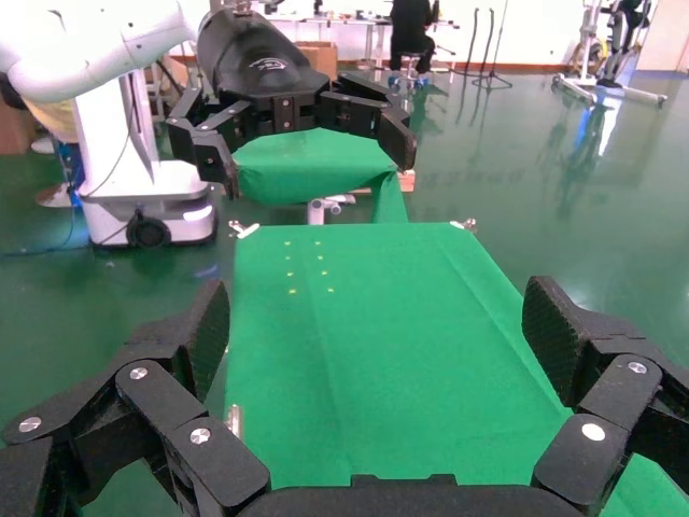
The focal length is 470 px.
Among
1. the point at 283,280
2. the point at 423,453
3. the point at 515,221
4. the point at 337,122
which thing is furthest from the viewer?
the point at 515,221

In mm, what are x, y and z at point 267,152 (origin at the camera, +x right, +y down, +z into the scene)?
(-260, -357, 1591)

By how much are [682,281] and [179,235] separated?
7.378 ft

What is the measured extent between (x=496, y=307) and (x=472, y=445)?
33.5cm

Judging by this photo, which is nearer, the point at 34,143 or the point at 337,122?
the point at 337,122

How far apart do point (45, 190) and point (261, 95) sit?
2.87 metres

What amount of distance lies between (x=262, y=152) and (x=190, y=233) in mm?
724

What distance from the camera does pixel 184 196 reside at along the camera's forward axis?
2.03 meters

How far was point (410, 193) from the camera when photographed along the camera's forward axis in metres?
2.78

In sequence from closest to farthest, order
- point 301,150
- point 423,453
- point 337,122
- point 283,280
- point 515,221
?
point 337,122
point 423,453
point 283,280
point 301,150
point 515,221

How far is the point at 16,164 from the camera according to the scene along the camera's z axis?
2.97 metres

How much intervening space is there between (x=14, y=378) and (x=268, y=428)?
1.26 metres

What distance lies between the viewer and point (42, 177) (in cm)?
279.2

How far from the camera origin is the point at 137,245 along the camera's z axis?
2.06m

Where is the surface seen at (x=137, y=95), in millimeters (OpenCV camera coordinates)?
(-851, -668, 1928)

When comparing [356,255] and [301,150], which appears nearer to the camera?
[356,255]

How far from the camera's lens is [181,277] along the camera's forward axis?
1943mm

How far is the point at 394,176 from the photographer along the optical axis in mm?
1569

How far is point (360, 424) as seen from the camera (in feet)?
2.16

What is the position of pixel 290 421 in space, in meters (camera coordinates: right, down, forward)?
(-0.077, 0.230, 0.659)

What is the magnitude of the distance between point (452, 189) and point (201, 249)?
1.52m

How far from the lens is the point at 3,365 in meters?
1.52

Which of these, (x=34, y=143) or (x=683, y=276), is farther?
(x=34, y=143)
